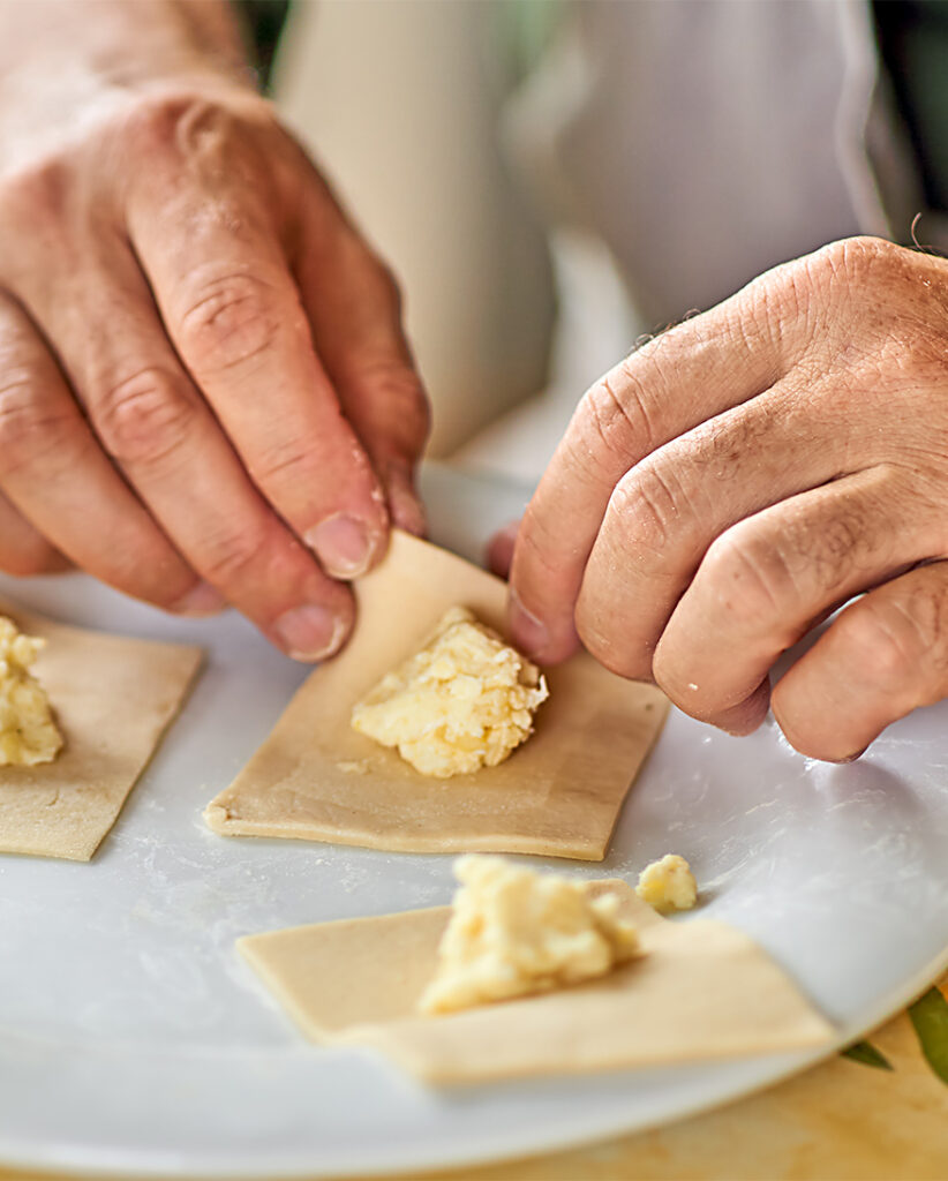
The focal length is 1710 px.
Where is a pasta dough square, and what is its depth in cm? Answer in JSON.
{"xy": [544, 1028], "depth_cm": 27.2}
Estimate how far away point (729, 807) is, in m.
0.35
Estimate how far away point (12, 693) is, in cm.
36.2
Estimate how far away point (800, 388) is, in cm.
33.6
